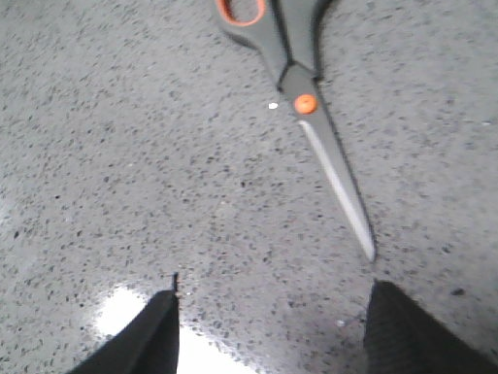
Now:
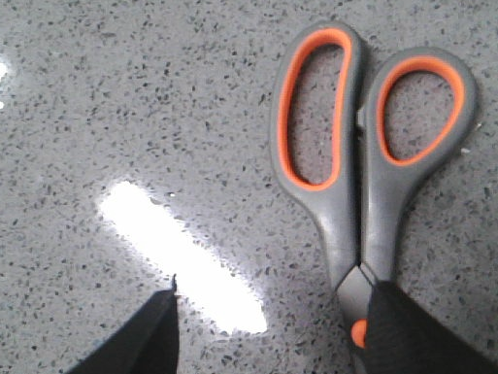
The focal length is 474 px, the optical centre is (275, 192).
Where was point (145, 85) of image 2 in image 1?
[116, 6]
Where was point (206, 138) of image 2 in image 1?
[167, 26]
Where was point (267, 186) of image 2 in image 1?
[217, 43]
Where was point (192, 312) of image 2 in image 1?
[178, 137]
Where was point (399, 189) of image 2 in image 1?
[308, 8]
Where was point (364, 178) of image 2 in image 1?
[283, 10]
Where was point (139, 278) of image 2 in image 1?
[133, 127]
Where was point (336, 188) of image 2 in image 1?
[264, 20]
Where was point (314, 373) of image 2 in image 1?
[276, 149]
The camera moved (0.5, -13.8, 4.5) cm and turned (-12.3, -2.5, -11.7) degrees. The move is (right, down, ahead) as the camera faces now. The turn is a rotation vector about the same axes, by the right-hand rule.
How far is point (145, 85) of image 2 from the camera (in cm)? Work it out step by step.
Match in image 1: (116, 6)
Lens distortion: small
Corrected for the turn = (116, 6) rotated by (12.3, 2.5, 11.7) degrees = (177, -152)
Shift in y = -152 − 85 = -237 px
Pixels from centre = -152 − 192 = -344 px
Depth = (focal length × move down − pixels from centre × move ahead) ÷ shift = (474 × (-13.8) − (-344) × 4.5) ÷ (-237) = (-6541.2 − (-1548)) ÷ (-237) = -4993.2 ÷ (-237) = 21.1 cm
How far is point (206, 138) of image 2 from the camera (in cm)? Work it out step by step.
Match in image 1: (167, 26)
Lens distortion: small
Corrected for the turn = (167, 26) rotated by (12.3, 2.5, 11.7) degrees = (228, -116)
Shift in y = -116 − 138 = -254 px
Pixels from centre = -116 − 192 = -308 px
Depth = (focal length × move down − pixels from centre × move ahead) ÷ shift = (474 × (-13.8) − (-308) × 4.5) ÷ (-254) = (-6541.2 − (-1386)) ÷ (-254) = -5155.2 ÷ (-254) = 20.3 cm
